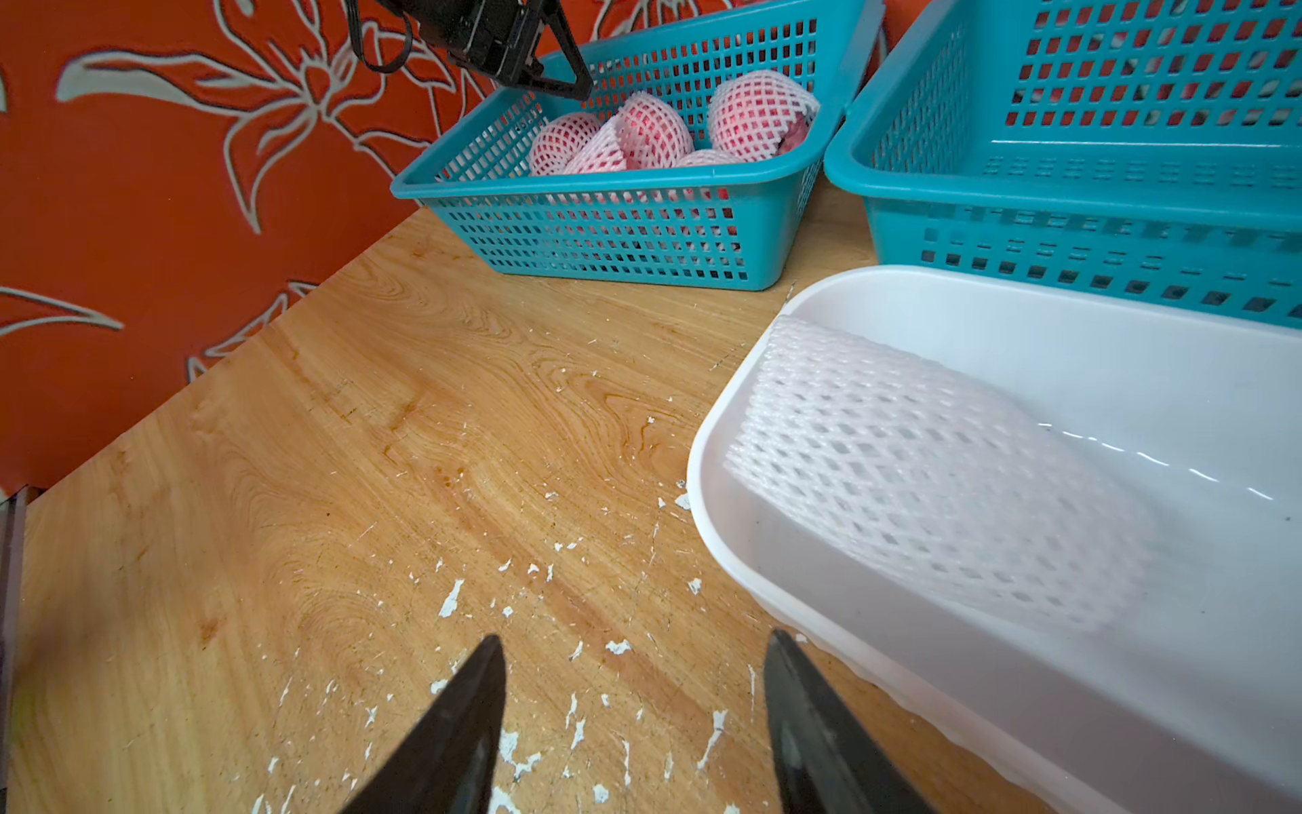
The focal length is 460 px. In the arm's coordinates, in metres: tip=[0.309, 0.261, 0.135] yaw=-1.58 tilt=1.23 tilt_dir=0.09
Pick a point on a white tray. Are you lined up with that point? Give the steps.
White tray: at (1150, 716)
Spot straight below the gripper: (720, 751)
Offset right in the picture ≈ 0.144 m
Offset up in the picture ≈ 0.004 m
Picture right, in the arm's axes = (cos(yaw), sin(yaw)) = (cos(-1.58), sin(-1.58)) = (-0.009, -1.000)
Picture up, in the arm's axes = (-sin(yaw), cos(yaw)) = (1.000, -0.009)
Move = offset right * picture right + offset up * picture up = 0.144 * (-0.009, -1.000) + 0.004 * (1.000, -0.009) = (0.003, -0.144) m
Goal = tip + move = (0.309, 0.261) + (0.003, -0.144) = (0.312, 0.117) m
Length of the move = sqrt(0.003^2 + (-0.144)^2) = 0.144 m
Lined up (within 0.02 m)? 0.144 >= 0.02, so no
